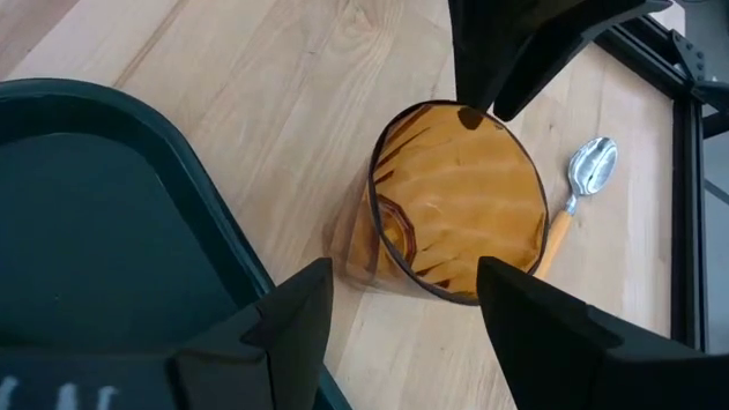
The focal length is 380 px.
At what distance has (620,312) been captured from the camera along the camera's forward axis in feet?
1.025

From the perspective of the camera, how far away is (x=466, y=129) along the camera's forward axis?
0.173 metres

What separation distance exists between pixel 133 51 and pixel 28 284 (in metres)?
0.141

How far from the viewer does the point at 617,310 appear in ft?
1.022

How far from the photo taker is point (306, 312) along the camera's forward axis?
0.076m

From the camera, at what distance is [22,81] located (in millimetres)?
183

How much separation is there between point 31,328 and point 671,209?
51.7cm

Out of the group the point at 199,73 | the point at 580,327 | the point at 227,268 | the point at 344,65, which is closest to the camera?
the point at 580,327

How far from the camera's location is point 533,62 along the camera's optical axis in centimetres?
17.6

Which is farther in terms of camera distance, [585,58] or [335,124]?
[585,58]

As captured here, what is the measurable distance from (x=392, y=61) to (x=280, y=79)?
0.094 metres

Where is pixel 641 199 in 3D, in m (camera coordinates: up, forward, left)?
(0.006, 0.364, -0.275)

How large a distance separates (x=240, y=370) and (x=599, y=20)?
0.595ft

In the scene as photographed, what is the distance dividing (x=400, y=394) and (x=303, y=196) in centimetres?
13.7

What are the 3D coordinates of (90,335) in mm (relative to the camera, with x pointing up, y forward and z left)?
(-63, 180, 133)

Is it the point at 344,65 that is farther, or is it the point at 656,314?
the point at 656,314

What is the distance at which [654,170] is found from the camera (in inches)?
15.15

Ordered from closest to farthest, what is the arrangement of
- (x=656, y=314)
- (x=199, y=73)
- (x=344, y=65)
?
(x=199, y=73) → (x=344, y=65) → (x=656, y=314)

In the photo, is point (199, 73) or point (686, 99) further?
point (686, 99)

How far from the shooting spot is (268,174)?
0.236m

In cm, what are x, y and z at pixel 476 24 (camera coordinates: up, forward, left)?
(7.2, 14.7, -4.5)

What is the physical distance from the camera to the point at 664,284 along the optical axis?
1.125 feet

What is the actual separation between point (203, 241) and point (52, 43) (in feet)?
0.466
